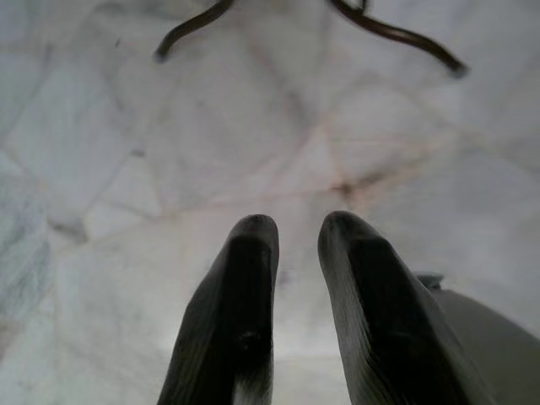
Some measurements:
### Nearer to camera: the surface at [9, 62], or the surface at [148, 221]?
The surface at [148, 221].

### what is distance of the surface at [180, 215] to the camera
Use m.
Around 0.779 m.

### Is the surface at [121, 159] less than 0.5 m away from where the picture was taken?
No.

